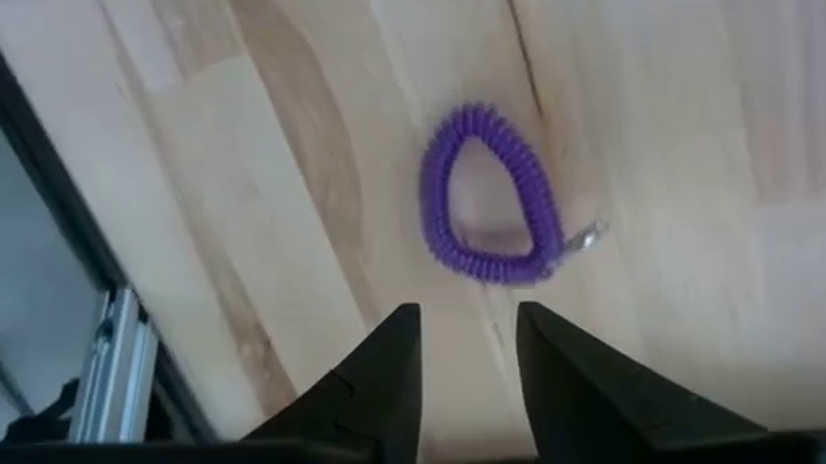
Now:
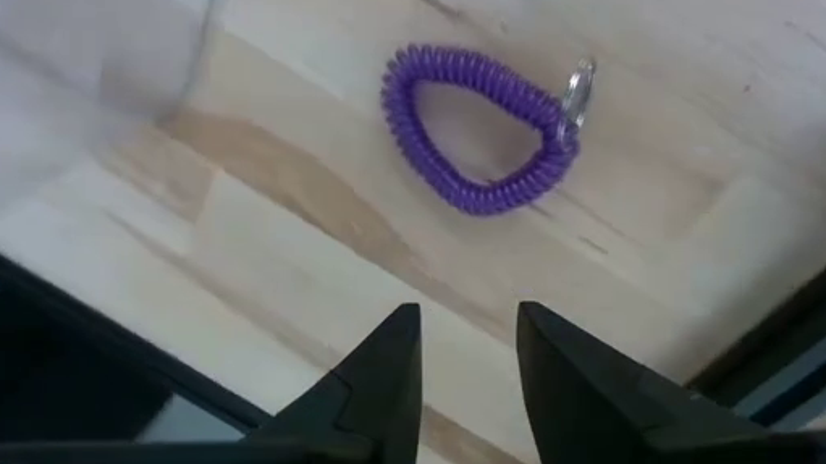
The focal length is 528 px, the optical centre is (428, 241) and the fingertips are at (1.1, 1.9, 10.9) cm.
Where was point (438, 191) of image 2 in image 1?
[424, 222]
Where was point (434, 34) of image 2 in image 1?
[516, 112]
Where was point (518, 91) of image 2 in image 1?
[541, 201]
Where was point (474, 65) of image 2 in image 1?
[524, 158]
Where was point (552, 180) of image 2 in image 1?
[513, 281]
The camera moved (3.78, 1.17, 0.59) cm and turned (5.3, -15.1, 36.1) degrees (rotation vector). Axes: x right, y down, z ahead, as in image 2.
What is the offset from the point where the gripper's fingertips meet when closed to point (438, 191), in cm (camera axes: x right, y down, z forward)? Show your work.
Match in image 1: (424, 222)
Lens distortion: small
Corrected for the turn = (424, 222) rotated by (-5.3, 15.1, -36.1) degrees = (561, 231)
Shift in x = 561 - 438 = 123 px
Pixels from centre = 561 - 428 = 133 px
Depth = (focal length × move right - pixels from centre × move ahead) / shift = (528 × 3.78 - 133 × 0.59) / 123 = (1995.84 - 78.47) / 123 = 1917.37 / 123 = 15.6 cm
Right of the camera = (x - centre x) × depth / focal length = (438 - 428) × 15.6 / 528 = 0.3 cm
Down from the camera = (y - centre y) × depth / focal length = (191 - 241) × 15.6 / 528 = -1.5 cm
Offset = (right, down, depth) - fingertips = (0.3, -1.5, 15.6) - (1.1, 1.9, 10.9) = (-0.8, -3.4, 4.7) cm
If I closed now, would that point be between the fingertips? no
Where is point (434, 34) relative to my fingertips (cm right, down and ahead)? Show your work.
Match in image 1: (516, 112)
Lens distortion: small
Corrected for the turn = (516, 112) rotated by (-5.3, 15.1, -36.1) degrees = (571, 83)
Shift in x = 571 - 434 = 137 px
Pixels from centre = 571 - 428 = 143 px
Depth = (focal length × move right - pixels from centre × move ahead) / shift = (528 × 3.78 - 143 × 0.59) / 137 = (1995.84 - 84.37) / 137 = 1911.47 / 137 = 14.0 cm
Right of the camera = (x - centre x) × depth / focal length = (434 - 428) × 14.0 / 528 = 0.2 cm
Down from the camera = (y - centre y) × depth / focal length = (34 - 241) × 14.0 / 528 = -5.5 cm
Offset = (right, down, depth) - fingertips = (0.2, -5.5, 14.0) - (1.1, 1.9, 10.9) = (-0.9, -7.4, 3.1) cm
If I closed now, would that point be between the fingertips? no
